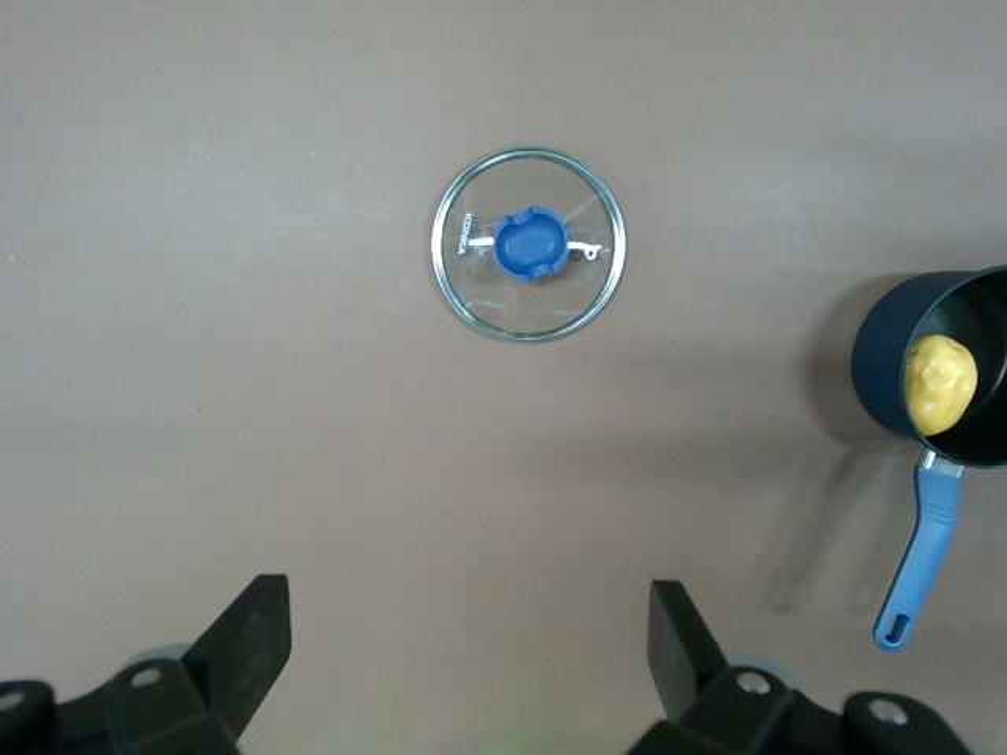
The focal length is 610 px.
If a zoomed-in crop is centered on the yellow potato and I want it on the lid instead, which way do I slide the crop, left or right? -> left
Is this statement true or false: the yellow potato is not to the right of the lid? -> false
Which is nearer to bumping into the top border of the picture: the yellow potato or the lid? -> the lid
